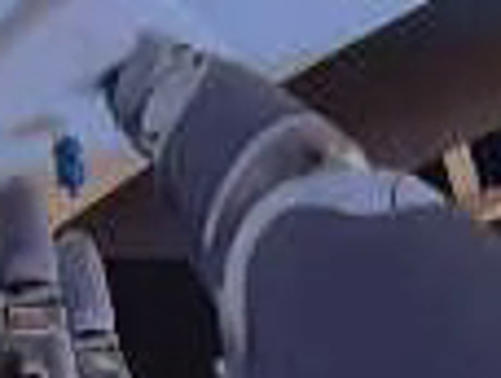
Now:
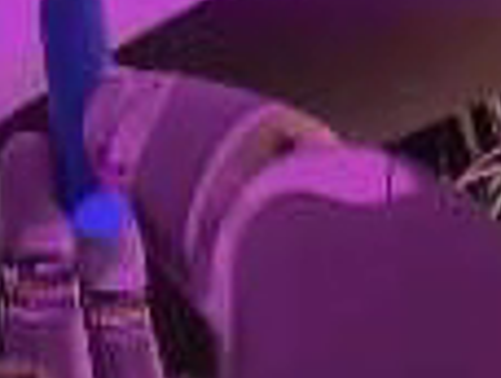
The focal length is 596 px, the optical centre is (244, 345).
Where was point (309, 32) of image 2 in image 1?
[479, 32]
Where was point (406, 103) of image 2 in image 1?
out of view
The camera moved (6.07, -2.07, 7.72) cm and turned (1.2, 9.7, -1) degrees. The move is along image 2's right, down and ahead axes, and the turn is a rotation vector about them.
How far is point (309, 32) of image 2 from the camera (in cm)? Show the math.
Match in image 1: (479, 32)
Lens distortion: too large to triangulate
Estimated depth: about 30.8 cm
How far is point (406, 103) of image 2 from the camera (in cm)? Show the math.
Match in image 1: out of view, so can't triangulate
Estimated depth: about 49.4 cm
